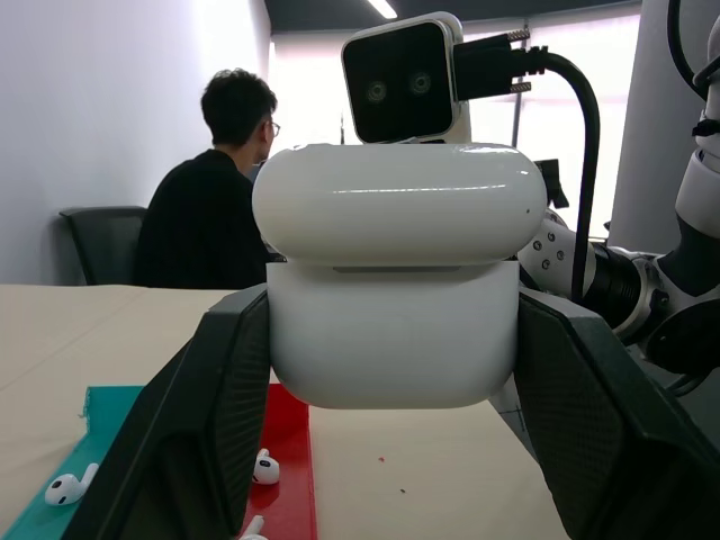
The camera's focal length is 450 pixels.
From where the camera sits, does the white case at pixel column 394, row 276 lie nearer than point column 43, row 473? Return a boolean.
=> true
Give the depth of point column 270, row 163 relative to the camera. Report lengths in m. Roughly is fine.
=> I'd say 0.08 m.
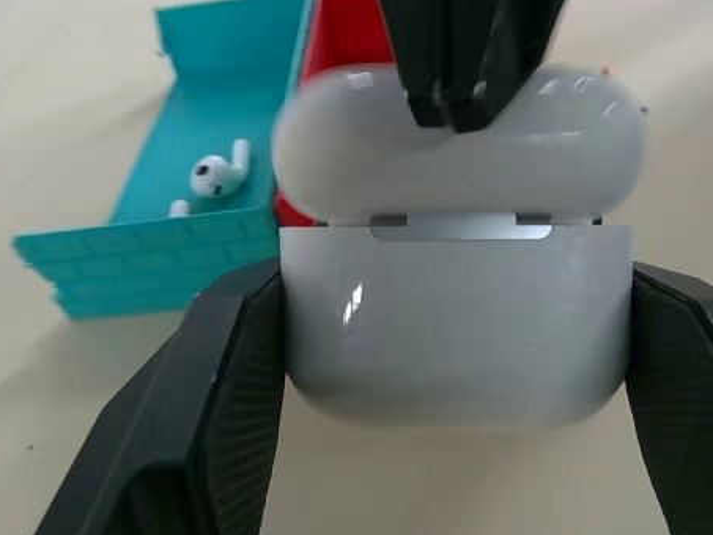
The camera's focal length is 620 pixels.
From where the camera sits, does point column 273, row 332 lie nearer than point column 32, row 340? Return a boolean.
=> true
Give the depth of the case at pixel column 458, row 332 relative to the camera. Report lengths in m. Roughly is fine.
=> I'd say 0.08 m.
